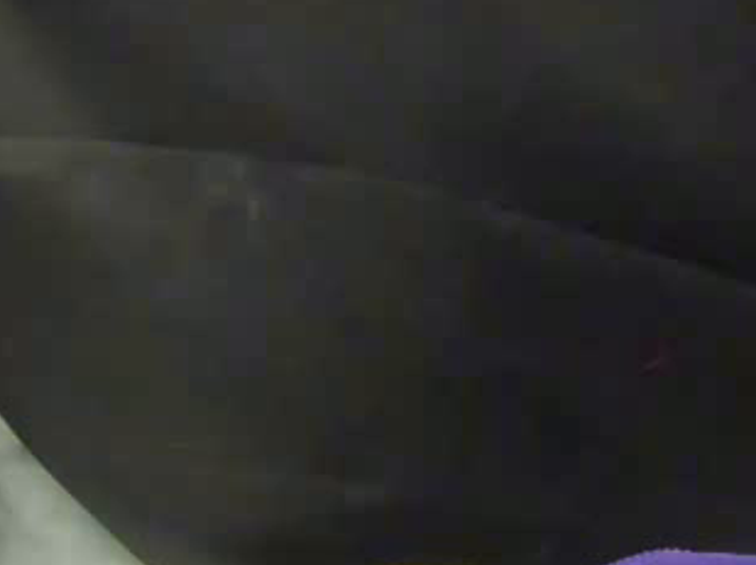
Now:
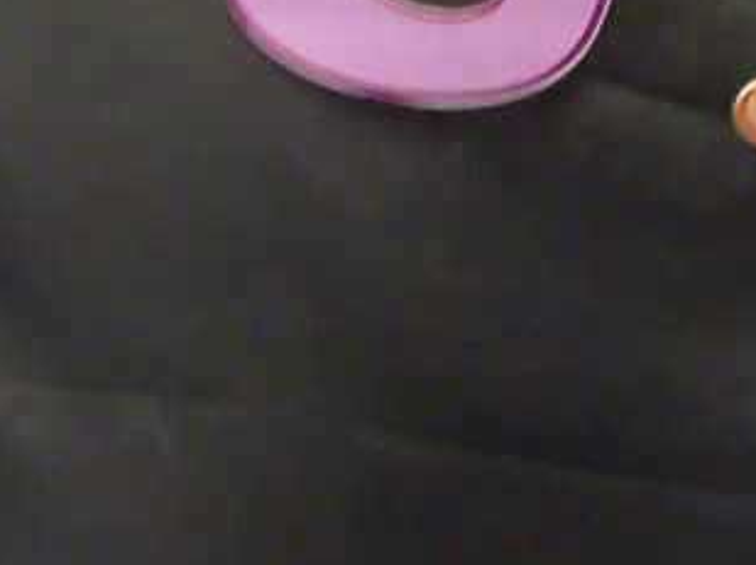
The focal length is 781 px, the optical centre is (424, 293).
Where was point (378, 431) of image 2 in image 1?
[519, 217]
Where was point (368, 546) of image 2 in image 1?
[489, 355]
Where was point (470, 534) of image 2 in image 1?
[611, 358]
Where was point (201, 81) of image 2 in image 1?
out of view
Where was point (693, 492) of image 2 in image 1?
out of view
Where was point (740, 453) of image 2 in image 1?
out of view
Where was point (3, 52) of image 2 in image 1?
out of view
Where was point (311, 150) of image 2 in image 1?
out of view
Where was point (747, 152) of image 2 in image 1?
out of view
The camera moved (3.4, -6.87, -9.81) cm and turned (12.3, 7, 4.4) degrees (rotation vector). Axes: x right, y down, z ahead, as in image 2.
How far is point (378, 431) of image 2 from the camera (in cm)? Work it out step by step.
In image 1: (519, 217)
Lens distortion: too large to triangulate
Depth by eye ~ 56.2 cm
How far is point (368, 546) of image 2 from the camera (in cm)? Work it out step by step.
In image 1: (489, 355)
Lens distortion: too large to triangulate
Depth by eye ~ 59.1 cm
